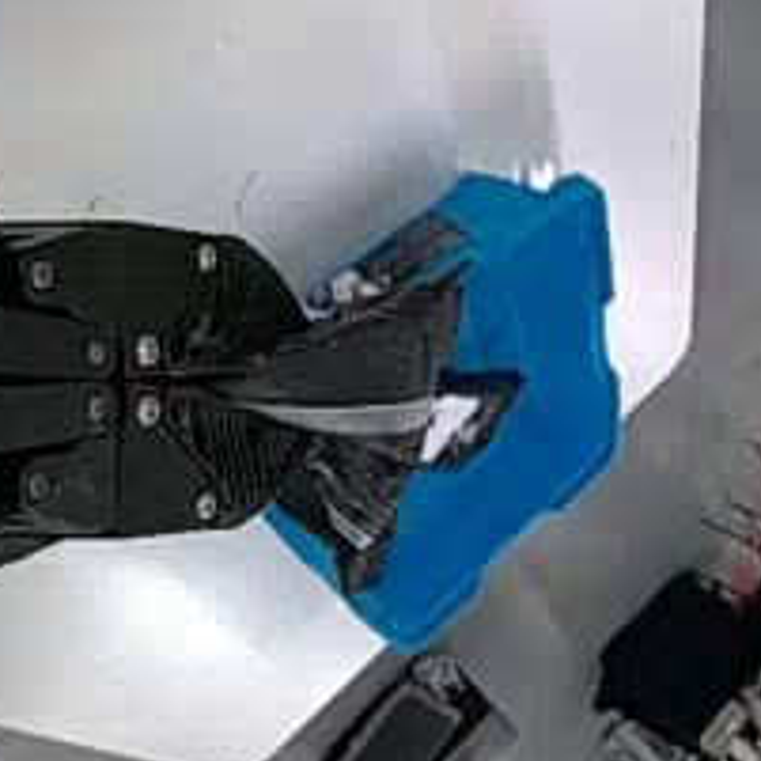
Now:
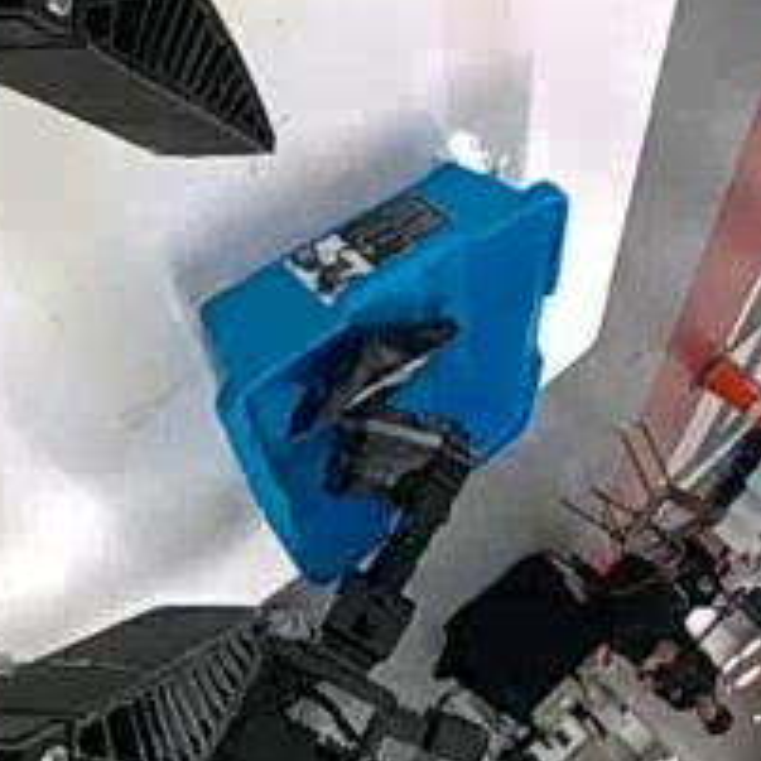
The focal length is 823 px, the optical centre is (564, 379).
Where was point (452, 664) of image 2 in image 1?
[613, 695]
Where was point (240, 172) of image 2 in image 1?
[223, 213]
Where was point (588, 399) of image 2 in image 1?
[709, 412]
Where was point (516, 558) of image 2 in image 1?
[664, 579]
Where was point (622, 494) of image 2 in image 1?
out of view
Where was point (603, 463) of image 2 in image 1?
[738, 475]
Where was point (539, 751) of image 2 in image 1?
out of view
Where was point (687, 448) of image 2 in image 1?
out of view
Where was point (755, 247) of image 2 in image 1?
out of view
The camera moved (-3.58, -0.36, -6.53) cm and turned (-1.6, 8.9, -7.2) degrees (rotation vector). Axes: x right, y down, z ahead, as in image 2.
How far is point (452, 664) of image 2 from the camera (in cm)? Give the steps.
Same point in image 1: (613, 695)
Lens distortion: small
Without the rotation = (613, 695) rotated by (1.6, -8.9, 7.2) degrees = (447, 666)
Shift in x = 447 - 452 = -5 px, too small to triangulate
Depth ~ 520.2 cm
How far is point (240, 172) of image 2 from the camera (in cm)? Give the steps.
Same point in image 1: (223, 213)
Lens distortion: small
Without the rotation = (223, 213) rotated by (1.6, -8.9, 7.2) degrees = (87, 121)
Shift in x = 87 - 240 = -153 px
Pixels from centre = 87 - 564 = -477 px
Depth = (focal length * move right - pixels from centre * move ahead) / shift = (823 * (-3.58) - (-477) * (-6.53)) / (-153) = (-2946.34 - 3114.81) / (-153) = -6061.15 / (-153) = 39.6 cm
